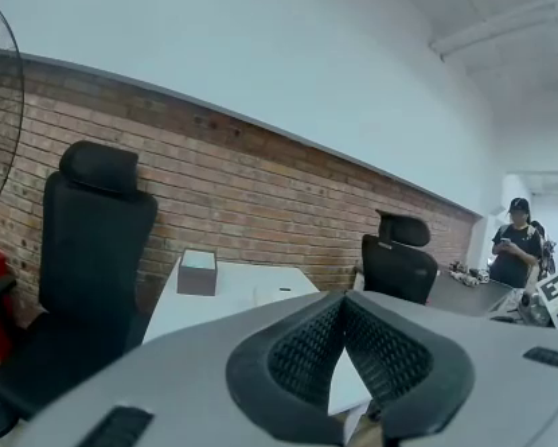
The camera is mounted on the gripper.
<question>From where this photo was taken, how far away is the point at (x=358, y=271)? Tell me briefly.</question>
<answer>Roughly 52.7 in.</answer>
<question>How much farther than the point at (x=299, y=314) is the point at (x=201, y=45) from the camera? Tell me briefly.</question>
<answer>Something like 24.4 in.</answer>
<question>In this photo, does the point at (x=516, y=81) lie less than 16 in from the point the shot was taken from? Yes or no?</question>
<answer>no</answer>
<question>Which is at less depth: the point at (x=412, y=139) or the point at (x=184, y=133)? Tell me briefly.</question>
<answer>the point at (x=184, y=133)</answer>
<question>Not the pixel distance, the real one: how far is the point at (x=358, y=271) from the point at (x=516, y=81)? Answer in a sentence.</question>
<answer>It's about 121.4 in.</answer>
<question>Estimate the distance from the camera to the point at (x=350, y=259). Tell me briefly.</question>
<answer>Looks like 52.6 in.</answer>
